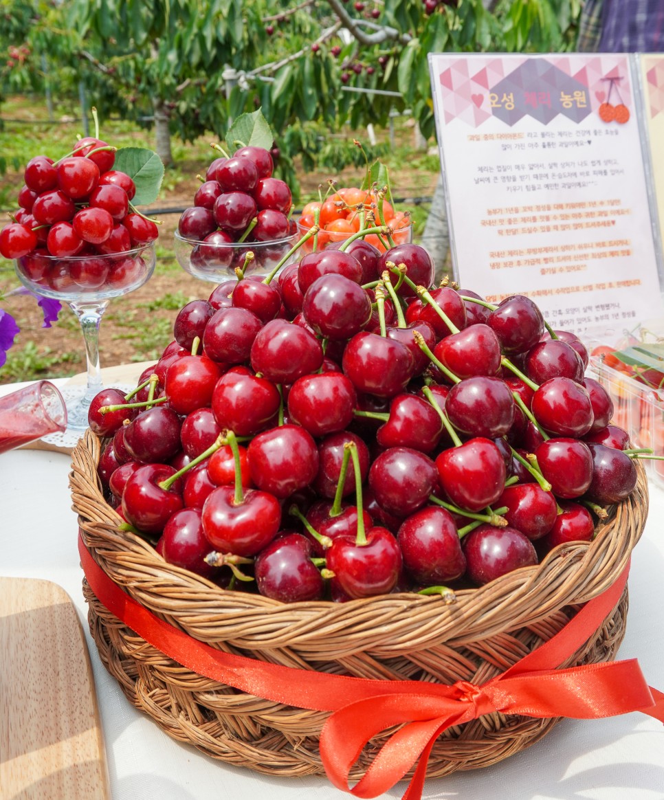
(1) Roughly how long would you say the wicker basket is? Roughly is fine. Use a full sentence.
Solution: Tip to tip, the wicker basket measures about 18 centimetres.
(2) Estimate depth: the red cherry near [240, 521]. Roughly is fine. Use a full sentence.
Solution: The z-distance from the camera to the red cherry near [240, 521] is 36 centimetres.
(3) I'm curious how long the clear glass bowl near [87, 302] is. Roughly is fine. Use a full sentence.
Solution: In the real world, the longest dimension of the clear glass bowl near [87, 302] is about 9 centimetres.
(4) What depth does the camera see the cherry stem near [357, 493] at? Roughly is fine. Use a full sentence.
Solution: In this image, the depth of the cherry stem near [357, 493] is roughly 36 centimetres.
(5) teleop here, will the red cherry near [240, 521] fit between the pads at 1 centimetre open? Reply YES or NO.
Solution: NO
